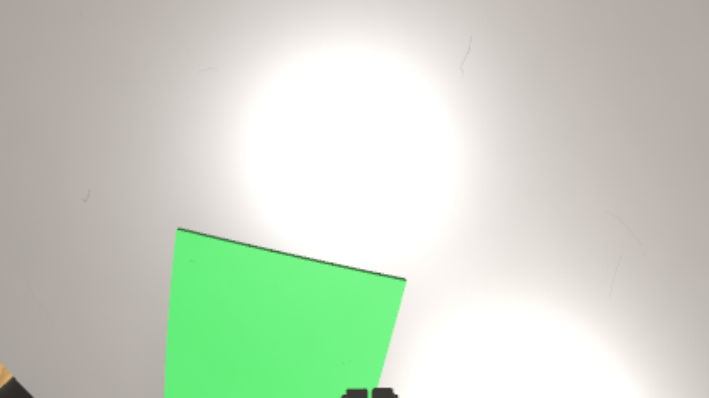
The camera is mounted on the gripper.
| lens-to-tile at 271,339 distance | 22.6cm. |
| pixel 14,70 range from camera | 20.7cm. |
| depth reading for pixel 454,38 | 20.0cm. |
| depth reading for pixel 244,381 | 23.2cm. |
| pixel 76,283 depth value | 22.8cm. |
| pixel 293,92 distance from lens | 20.7cm. |
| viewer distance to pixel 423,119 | 20.7cm. |
